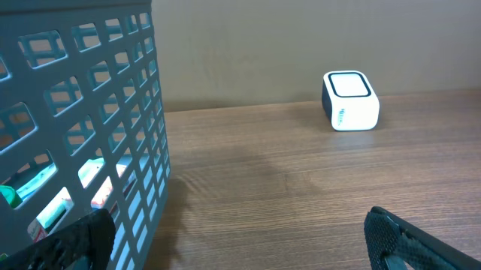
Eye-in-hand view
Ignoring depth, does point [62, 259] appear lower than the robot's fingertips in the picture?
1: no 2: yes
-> 2
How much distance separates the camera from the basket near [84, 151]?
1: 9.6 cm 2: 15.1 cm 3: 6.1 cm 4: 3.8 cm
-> 2
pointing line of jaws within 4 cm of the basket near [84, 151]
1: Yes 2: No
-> 2
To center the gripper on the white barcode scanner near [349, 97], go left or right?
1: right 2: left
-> 1
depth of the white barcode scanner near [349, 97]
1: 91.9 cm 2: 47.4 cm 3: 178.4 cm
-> 2
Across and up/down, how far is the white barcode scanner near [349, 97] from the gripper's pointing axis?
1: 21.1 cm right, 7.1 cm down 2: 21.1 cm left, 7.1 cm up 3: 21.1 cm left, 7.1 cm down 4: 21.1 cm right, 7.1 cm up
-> 1
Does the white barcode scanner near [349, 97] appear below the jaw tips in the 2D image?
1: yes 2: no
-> 2
